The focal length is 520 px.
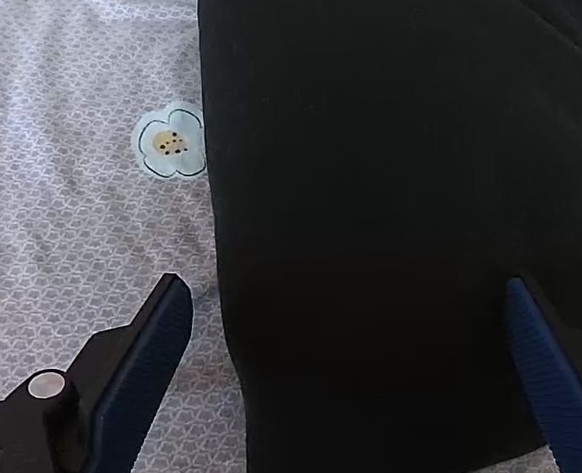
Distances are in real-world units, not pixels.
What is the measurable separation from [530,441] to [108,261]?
139mm

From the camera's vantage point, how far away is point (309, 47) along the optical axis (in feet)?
0.460

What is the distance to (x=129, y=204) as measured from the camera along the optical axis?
180 millimetres

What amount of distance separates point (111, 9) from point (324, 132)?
153mm

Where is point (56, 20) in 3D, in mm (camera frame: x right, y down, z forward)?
(-113, -96, 210)

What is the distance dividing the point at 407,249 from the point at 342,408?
0.040m

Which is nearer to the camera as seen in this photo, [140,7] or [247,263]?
[247,263]

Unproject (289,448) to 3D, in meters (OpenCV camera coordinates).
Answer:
(-0.001, 0.049, 0.111)

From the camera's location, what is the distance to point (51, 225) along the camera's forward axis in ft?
0.556

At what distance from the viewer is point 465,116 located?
132 millimetres

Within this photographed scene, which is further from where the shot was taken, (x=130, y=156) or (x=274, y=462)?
(x=130, y=156)

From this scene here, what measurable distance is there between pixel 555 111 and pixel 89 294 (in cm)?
15.6

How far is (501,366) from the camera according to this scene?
113 millimetres

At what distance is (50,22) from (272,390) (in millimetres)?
197

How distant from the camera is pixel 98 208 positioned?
0.176 m

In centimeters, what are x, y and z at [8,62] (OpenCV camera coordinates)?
(-12.8, -7.1, 19.6)

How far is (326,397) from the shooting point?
0.365ft

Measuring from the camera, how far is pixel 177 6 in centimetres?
22.7

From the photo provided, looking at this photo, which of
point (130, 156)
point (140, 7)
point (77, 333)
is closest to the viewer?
point (77, 333)

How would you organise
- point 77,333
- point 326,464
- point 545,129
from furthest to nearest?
point 77,333 → point 545,129 → point 326,464

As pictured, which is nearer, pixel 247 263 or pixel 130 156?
pixel 247 263

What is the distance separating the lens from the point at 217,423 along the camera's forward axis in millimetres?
144

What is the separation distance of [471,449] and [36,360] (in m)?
0.126
